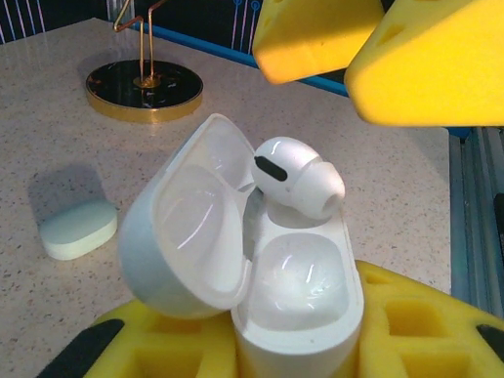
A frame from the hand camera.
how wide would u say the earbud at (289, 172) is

~0.014 meters

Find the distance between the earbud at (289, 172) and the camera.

~0.083 meters

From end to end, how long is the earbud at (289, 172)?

~0.022 meters

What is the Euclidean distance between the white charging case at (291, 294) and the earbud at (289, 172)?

~0.029 meters

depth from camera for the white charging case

~0.060 meters

